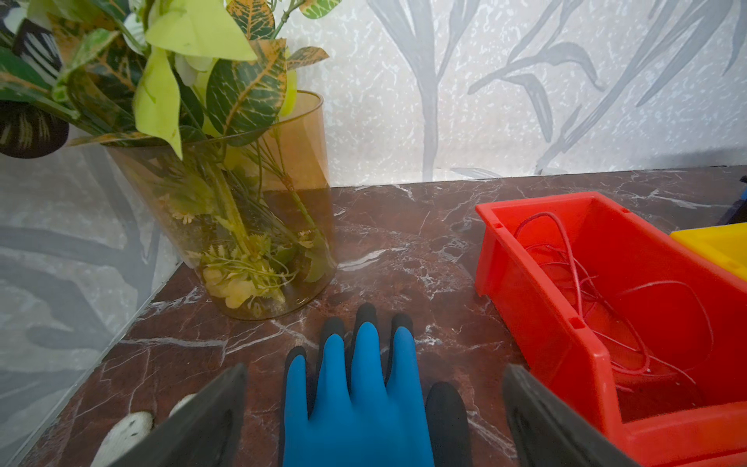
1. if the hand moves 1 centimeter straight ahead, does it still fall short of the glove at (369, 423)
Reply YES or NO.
YES
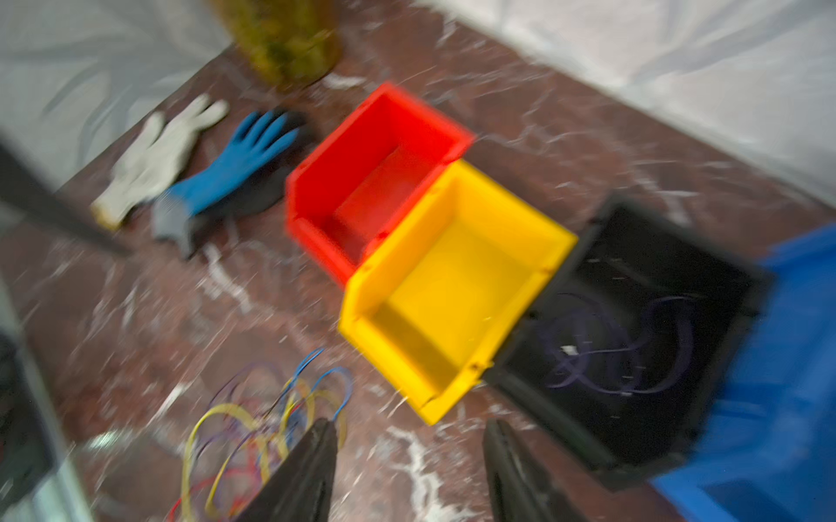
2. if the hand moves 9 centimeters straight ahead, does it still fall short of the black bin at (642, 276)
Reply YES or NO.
YES
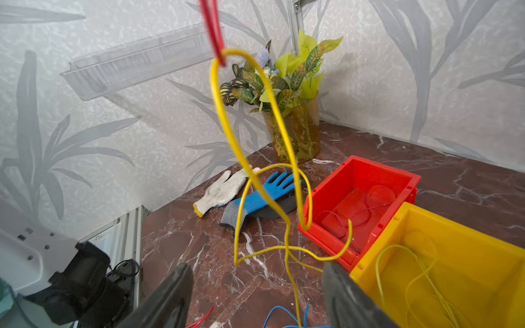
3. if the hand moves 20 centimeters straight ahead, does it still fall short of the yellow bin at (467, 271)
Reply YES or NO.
NO
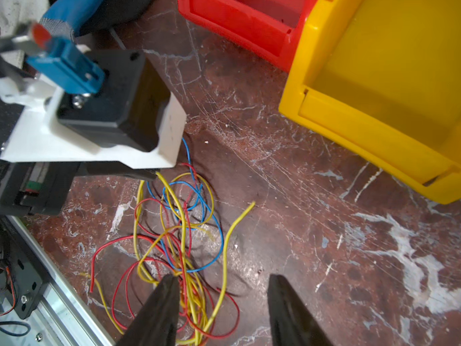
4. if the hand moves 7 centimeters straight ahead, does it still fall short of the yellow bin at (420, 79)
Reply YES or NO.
YES
